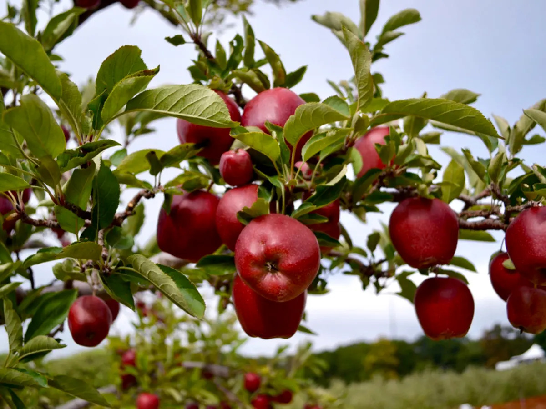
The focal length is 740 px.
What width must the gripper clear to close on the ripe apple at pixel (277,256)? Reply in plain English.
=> It measures about 7.4 centimeters.
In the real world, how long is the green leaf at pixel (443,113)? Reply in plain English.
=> My estimate is 9.4 centimeters.
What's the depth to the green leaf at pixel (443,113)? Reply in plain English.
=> The green leaf at pixel (443,113) sits about 65.6 centimeters away.
